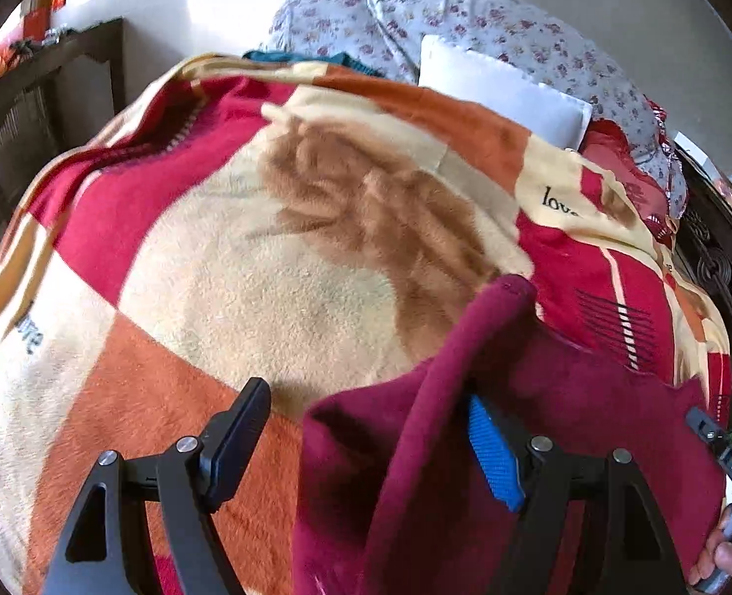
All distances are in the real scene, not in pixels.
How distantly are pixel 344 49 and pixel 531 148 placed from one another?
0.489 meters

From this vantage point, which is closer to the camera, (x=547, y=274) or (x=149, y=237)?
(x=149, y=237)

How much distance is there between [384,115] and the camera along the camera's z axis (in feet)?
0.804

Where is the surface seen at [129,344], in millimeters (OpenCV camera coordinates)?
(-122, 24, 120)

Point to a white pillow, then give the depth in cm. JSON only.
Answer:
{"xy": [505, 92], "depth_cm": 44.6}

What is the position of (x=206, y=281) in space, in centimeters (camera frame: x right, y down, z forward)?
(-7.5, -0.8, 12.9)

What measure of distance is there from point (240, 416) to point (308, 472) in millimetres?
34

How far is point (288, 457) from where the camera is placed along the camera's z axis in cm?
11.6

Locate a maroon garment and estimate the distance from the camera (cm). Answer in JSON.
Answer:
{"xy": [564, 413], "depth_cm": 12.0}

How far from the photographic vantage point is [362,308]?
13.5cm

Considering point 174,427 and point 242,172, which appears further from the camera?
point 242,172

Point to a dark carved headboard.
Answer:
[722,264]

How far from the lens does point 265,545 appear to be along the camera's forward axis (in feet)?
0.326

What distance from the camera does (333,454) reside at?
98 millimetres

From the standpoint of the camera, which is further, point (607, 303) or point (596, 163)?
point (596, 163)

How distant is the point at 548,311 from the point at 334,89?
28.7 centimetres

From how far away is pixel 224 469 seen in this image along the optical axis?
66mm

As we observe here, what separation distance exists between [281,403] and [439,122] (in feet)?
0.988

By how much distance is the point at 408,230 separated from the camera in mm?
183

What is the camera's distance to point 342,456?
0.098 meters

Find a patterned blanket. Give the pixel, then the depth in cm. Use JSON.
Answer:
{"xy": [268, 289], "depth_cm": 13.0}
